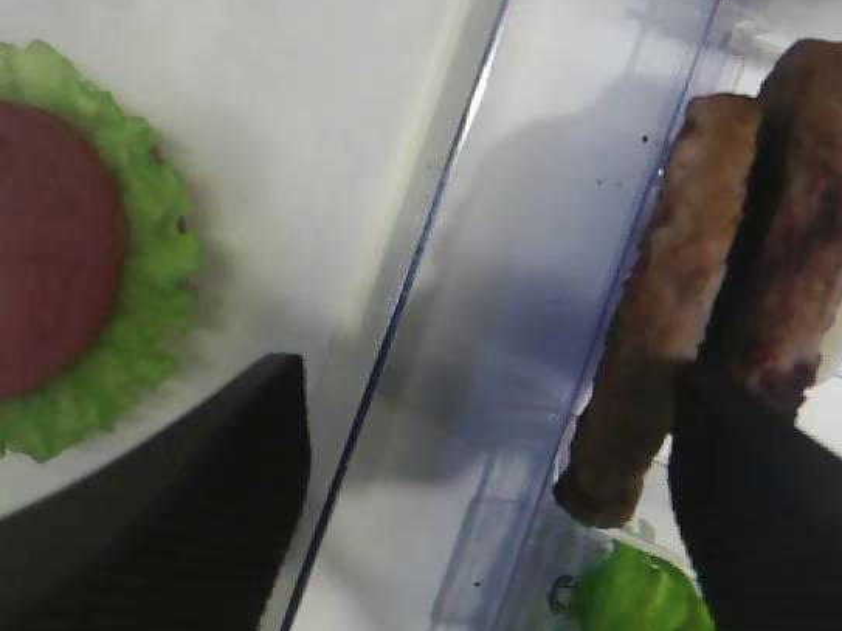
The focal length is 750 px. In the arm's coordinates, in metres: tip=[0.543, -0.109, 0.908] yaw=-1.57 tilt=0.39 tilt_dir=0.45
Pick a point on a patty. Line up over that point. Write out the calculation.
Patty: pixel (64, 233)
Going straight down, the gripper lands at: (554, 318)
Gap right in the image ≈ -0.128 m
Gap up in the image ≈ 0.024 m
Image right, in the arm's axes = (cos(yaw), sin(yaw)) = (cos(-1.57), sin(-1.57)) = (0.001, -1.000)
Image up, in the arm's axes = (-sin(yaw), cos(yaw)) = (1.000, 0.001)
Move = gap right · image right + gap up · image up = -0.128 · (0.001, -1.000) + 0.024 · (1.000, 0.001) = (0.024, 0.128) m
Goal = tip + move = (0.543, -0.109) + (0.024, 0.128) = (0.567, 0.019) m
Length of the move = √(0.024² + 0.128²) = 0.130 m
Lined up to begin with (within 0.02 m)? 0.130 ≥ 0.02, so no
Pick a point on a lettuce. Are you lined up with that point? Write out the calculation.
Lettuce: pixel (81, 403)
Going straight down, the gripper lands at: (554, 318)
Gap right in the image ≈ -0.128 m
Gap up in the image ≈ -0.024 m
Image right, in the arm's axes = (cos(yaw), sin(yaw)) = (cos(-1.57), sin(-1.57)) = (0.001, -1.000)
Image up, in the arm's axes = (-sin(yaw), cos(yaw)) = (1.000, 0.001)
Move = gap right · image right + gap up · image up = -0.128 · (0.001, -1.000) + (-0.024) · (1.000, 0.001) = (-0.024, 0.128) m
Goal = tip + move = (0.543, -0.109) + (-0.024, 0.128) = (0.519, 0.019) m
Length of the move = √((-0.024)² + 0.128²) = 0.130 m
Lined up (within 0.02 m)? 0.130 ≥ 0.02, so no
